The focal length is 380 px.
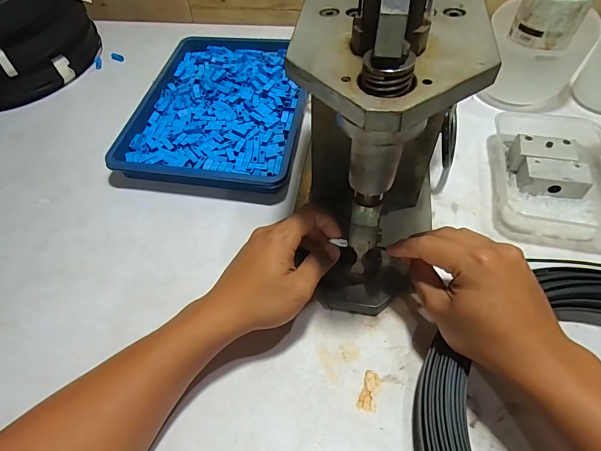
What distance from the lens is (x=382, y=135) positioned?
0.235 m

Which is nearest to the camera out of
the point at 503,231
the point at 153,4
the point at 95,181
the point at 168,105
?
the point at 503,231

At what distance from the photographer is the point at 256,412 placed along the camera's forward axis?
321mm

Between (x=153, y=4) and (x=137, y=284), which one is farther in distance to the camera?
(x=153, y=4)

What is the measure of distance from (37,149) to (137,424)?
17.82 inches

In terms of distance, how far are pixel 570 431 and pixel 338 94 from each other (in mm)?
250

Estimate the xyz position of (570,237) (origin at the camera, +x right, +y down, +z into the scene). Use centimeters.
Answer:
(28.7, 1.3, 42.9)

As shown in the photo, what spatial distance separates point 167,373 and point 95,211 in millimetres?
275

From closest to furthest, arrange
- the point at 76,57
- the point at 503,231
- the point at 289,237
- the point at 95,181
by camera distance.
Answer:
the point at 289,237
the point at 503,231
the point at 95,181
the point at 76,57

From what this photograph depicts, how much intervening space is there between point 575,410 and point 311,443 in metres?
0.182

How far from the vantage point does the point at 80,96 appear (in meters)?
0.604

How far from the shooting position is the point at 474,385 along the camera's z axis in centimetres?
34.0

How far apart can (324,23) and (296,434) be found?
323 millimetres

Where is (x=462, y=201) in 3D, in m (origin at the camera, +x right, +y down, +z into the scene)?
(0.190, -0.029, 0.465)

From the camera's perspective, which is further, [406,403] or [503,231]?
[503,231]

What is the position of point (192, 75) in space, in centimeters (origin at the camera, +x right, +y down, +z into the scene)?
(-17.3, -23.6, 58.9)

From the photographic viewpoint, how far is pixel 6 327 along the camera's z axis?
1.201 ft

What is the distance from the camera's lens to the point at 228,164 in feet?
1.591

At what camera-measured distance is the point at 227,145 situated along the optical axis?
0.507m

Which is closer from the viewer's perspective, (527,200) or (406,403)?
(406,403)

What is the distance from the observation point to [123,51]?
0.691 meters

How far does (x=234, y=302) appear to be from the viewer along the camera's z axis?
303 millimetres

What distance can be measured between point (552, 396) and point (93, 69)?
0.767 m
